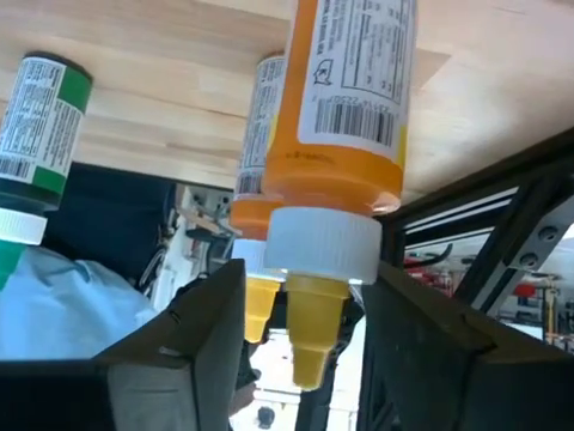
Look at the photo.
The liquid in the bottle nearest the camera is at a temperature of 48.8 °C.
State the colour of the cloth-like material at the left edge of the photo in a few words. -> Light blue
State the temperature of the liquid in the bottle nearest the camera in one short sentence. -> The liquid is at 48.8 °C.
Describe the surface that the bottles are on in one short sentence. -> The bottles are on a light wooden surface.
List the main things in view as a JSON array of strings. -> ["orange bottle", "orange bottle", "dark bottle with a green and white label", "wooden surface", "black gripper fingers", "black metal frame", "light blue cloth"]
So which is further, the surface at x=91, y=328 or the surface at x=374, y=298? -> The surface at x=91, y=328
